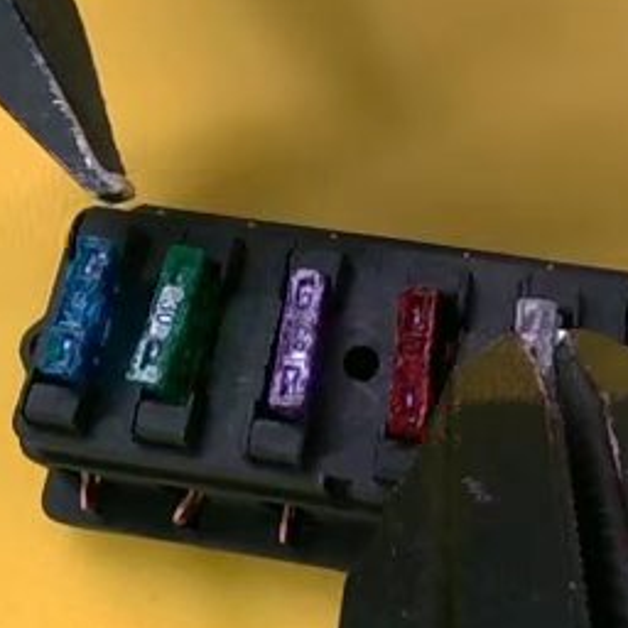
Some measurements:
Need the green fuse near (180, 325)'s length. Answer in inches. approx. 0.8 inches
